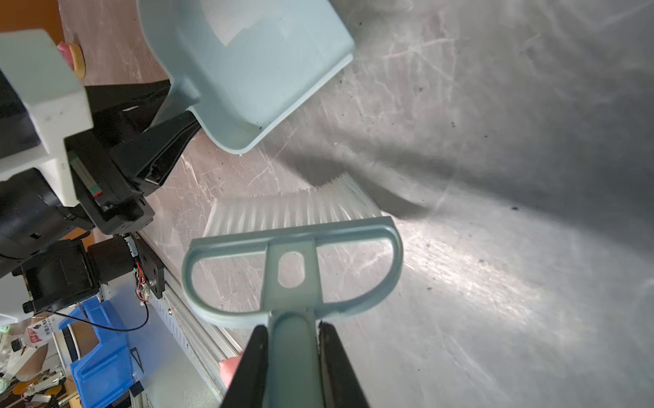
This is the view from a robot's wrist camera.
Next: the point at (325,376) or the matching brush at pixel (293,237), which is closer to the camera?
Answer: point at (325,376)
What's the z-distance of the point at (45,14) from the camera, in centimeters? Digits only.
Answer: 42.6
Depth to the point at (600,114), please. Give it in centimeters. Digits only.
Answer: 10.6
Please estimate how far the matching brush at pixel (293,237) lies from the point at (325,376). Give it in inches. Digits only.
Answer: 2.4
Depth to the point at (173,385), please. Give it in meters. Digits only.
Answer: 0.515
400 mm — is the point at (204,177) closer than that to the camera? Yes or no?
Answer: Yes.
